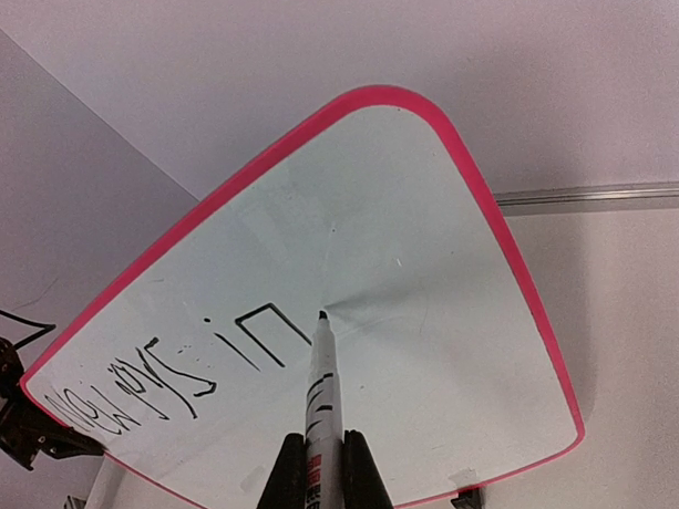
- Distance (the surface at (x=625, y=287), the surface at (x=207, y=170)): 0.689m
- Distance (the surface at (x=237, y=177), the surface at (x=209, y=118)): 0.495m
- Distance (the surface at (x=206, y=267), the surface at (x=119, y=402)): 0.144m
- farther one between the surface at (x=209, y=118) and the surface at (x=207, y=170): the surface at (x=207, y=170)
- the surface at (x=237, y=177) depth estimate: 0.122m
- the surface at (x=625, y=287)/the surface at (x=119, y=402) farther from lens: the surface at (x=625, y=287)
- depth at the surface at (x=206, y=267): 0.143m
